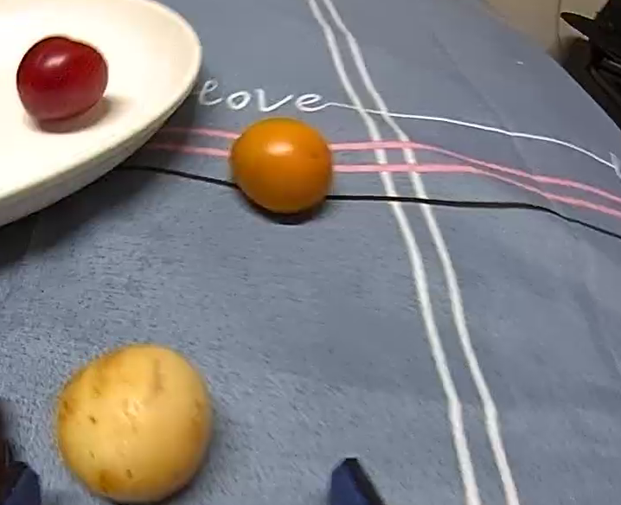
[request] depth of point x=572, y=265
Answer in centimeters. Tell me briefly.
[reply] Maybe 21.7 cm.
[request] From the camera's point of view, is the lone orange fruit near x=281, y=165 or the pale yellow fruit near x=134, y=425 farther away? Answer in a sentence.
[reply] The lone orange fruit is further.
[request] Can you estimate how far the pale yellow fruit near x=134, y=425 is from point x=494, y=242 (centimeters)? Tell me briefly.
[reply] Around 16.6 cm.
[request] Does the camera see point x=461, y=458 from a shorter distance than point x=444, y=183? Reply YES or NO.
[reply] YES
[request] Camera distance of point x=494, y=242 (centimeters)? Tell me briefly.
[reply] 21.7 cm, roughly.
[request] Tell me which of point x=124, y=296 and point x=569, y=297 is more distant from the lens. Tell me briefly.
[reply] point x=569, y=297
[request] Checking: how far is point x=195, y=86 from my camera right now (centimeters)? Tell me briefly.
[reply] Looks like 27.0 cm.
